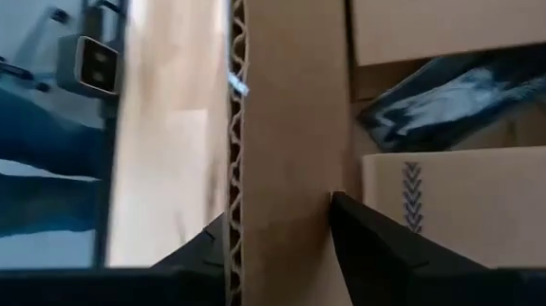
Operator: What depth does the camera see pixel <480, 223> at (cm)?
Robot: 13.8 centimeters.
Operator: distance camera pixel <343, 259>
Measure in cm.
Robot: 9.1 centimeters.
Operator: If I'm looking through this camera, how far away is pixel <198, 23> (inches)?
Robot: 11.4 inches.
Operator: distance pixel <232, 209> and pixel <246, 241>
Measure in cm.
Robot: 0.7 centimeters.
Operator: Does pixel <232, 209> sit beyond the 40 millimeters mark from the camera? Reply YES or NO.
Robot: YES.
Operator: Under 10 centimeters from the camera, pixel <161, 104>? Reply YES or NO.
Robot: NO.
